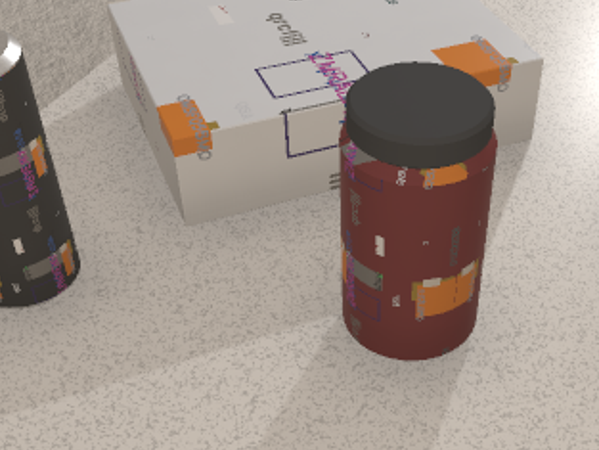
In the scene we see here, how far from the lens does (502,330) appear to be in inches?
17.71

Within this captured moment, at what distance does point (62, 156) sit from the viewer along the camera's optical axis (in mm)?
579

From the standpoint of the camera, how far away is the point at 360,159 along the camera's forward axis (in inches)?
14.70

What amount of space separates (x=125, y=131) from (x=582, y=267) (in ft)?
0.978

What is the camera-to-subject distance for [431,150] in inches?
13.95

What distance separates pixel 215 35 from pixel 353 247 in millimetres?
217

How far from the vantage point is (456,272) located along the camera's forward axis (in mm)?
398

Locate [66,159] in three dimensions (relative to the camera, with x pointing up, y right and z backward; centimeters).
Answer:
(3.9, -13.9, -57.6)

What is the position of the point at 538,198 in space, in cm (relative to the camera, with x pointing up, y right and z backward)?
(1.6, 14.2, -52.9)

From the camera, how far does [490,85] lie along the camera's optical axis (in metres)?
0.535

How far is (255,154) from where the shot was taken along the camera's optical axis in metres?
0.507

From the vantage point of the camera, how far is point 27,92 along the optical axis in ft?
1.378
